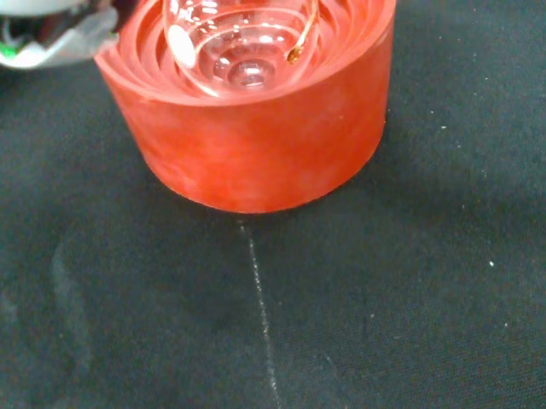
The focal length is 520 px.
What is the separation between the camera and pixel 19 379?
148 mm

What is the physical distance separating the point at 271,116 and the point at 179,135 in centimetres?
2.8

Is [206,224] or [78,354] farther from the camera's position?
[206,224]

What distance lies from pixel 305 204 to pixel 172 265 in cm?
4.7

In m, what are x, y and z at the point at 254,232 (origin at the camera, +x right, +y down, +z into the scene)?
(-0.007, 0.009, 0.168)

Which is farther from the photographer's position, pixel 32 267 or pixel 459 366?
pixel 32 267

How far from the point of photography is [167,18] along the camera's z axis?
0.517ft

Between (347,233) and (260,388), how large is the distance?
5.4 cm

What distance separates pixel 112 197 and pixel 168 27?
62 mm

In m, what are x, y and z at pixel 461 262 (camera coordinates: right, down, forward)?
(0.055, 0.017, 0.154)

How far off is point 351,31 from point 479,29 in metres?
0.08

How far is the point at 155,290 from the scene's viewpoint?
16.0 cm

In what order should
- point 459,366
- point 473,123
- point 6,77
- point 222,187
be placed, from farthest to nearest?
point 6,77 → point 473,123 → point 222,187 → point 459,366

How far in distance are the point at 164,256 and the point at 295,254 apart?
0.04m

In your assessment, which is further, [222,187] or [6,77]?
[6,77]

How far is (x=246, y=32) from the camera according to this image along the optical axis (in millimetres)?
162

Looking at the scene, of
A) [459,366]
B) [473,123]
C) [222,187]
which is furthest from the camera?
[473,123]

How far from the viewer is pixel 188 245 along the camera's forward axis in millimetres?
168

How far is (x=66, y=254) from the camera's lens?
0.17 m

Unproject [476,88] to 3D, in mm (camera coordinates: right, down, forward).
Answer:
(74, -43, 194)

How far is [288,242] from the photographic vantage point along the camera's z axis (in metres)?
0.17

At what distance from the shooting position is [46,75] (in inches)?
8.88

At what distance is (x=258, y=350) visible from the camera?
0.477ft
